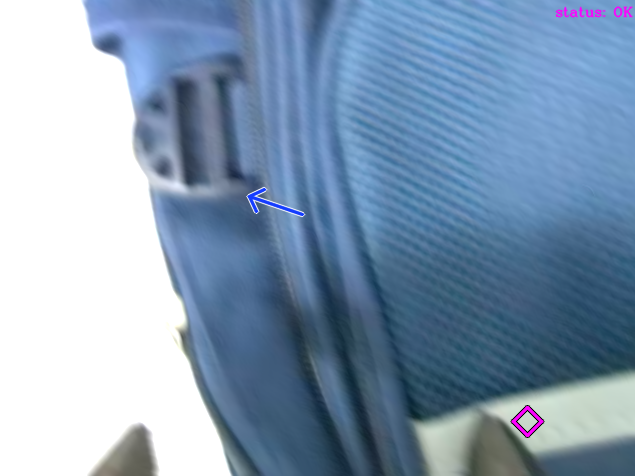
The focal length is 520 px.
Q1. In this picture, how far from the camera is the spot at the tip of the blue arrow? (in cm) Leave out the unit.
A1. 13.2

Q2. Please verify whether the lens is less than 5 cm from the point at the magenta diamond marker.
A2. No.

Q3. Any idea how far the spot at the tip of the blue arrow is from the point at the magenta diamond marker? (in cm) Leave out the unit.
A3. 7.7

